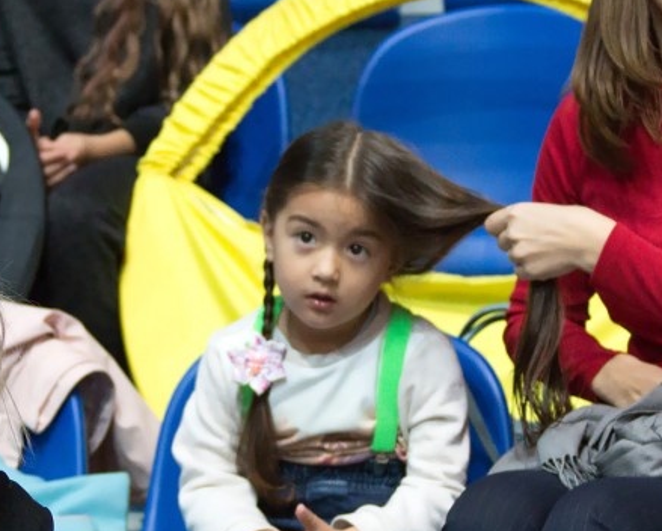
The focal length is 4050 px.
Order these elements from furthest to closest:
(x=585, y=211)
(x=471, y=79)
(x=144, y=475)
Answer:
(x=471, y=79) → (x=144, y=475) → (x=585, y=211)

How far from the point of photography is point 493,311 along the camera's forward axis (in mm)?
5084

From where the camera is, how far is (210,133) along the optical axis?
19.1 feet

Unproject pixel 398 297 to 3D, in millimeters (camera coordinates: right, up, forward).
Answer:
(91, -43, 5411)

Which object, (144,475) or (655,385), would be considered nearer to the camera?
(655,385)

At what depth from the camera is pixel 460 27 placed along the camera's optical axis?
6.23 m

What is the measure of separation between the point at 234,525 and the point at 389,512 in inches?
6.8

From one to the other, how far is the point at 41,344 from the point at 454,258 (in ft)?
2.94

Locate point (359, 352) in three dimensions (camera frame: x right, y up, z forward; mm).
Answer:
(32, -97, 4558)

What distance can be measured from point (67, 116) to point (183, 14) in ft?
0.78

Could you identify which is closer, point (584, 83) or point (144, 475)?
point (584, 83)

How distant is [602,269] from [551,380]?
357 millimetres

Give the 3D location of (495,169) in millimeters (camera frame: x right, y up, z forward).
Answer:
(253, 147, 6234)

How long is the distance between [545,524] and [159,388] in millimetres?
1729

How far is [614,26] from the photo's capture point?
4310 mm

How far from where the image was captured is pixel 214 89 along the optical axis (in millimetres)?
5794

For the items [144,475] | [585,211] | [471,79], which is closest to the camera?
[585,211]

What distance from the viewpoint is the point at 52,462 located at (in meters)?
5.04

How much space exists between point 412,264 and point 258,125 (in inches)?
64.3

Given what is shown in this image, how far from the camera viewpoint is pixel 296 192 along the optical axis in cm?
457

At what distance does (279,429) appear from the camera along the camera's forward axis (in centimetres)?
456

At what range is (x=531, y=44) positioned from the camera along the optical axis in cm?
619

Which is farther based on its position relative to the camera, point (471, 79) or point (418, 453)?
point (471, 79)
